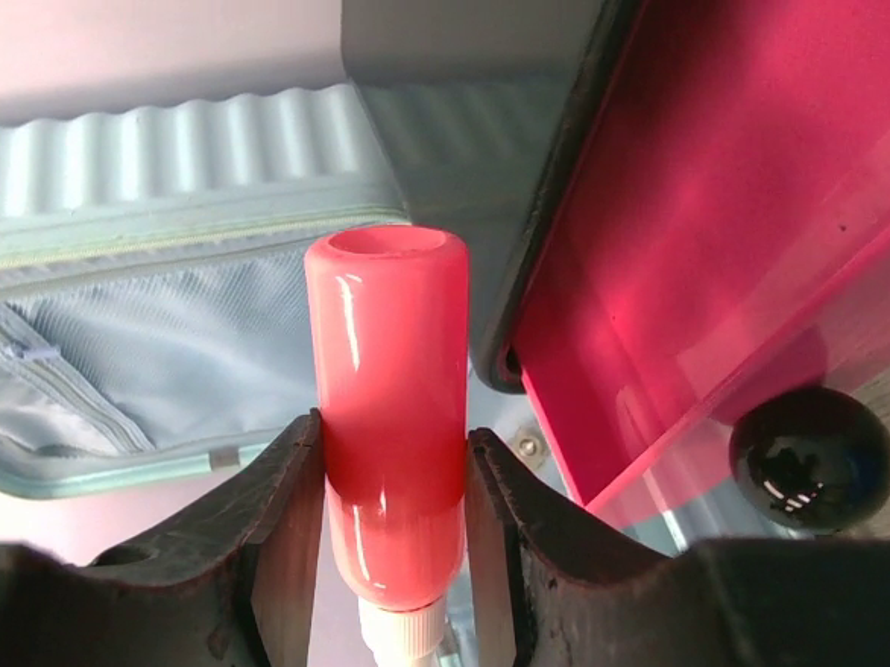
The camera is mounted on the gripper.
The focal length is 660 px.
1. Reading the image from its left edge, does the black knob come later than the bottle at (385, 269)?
yes
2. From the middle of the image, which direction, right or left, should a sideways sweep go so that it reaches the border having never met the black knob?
left
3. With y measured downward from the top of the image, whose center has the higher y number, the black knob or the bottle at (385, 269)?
the black knob
